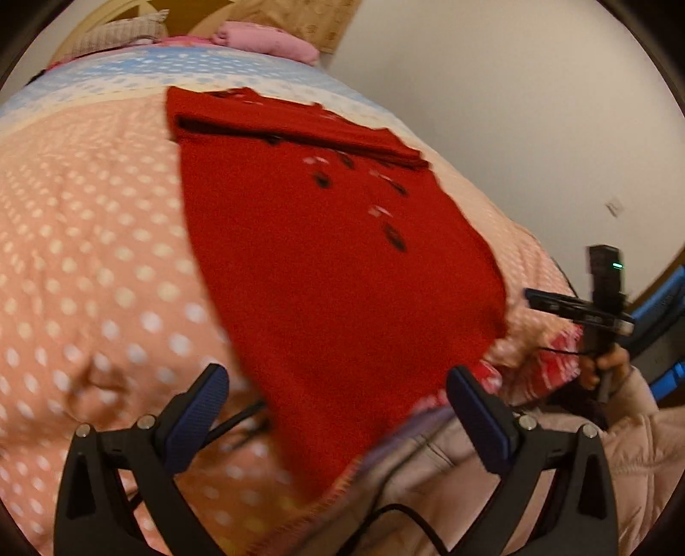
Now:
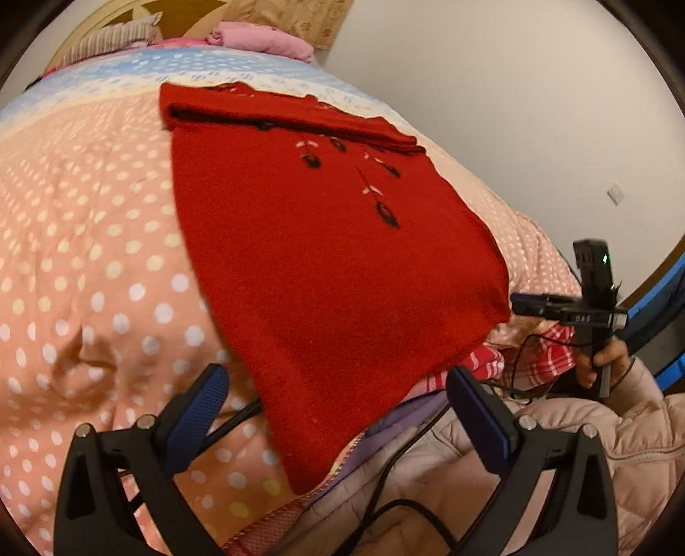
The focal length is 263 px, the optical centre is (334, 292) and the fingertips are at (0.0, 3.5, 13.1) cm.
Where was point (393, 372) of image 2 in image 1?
[397, 389]
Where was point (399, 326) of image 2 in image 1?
[404, 346]
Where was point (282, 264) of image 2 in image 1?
[293, 287]
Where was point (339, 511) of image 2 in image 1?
[342, 518]
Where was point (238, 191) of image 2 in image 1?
[247, 211]
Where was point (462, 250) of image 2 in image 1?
[465, 270]
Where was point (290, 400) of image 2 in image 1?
[302, 421]
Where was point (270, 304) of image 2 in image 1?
[281, 328]
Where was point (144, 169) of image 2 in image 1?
[151, 184]
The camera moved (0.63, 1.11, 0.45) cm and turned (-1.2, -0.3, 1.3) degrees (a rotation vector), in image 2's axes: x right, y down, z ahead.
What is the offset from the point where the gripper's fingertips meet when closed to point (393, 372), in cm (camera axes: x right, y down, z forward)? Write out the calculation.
Same point in image 1: (397, 389)
Lens distortion: too large to triangulate
Estimated depth ≈ 16.6 cm
Right of the camera ≈ 3.9 cm
Down from the camera ≈ 5.4 cm
Offset = (right, down, depth) - fingertips = (3.9, 5.4, 16.6) - (0.0, 3.5, 13.1) = (3.9, 1.9, 3.5) cm
Is that point where the fingertips would close? no
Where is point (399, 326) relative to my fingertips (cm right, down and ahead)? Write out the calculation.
Same point in image 1: (404, 346)
Lens distortion: too large to triangulate
Estimated depth ≈ 17.8 cm
Right of the camera = (x - centre x) × depth / focal length = (399 - 334) × 17.8 / 263 = 4.4 cm
Down from the camera = (y - centre y) × depth / focal length = (326 - 292) × 17.8 / 263 = 2.3 cm
Offset = (right, down, depth) - fingertips = (4.4, 2.3, 17.8) - (0.0, 3.5, 13.1) = (4.4, -1.2, 4.7) cm
Is that point where the fingertips would close? no
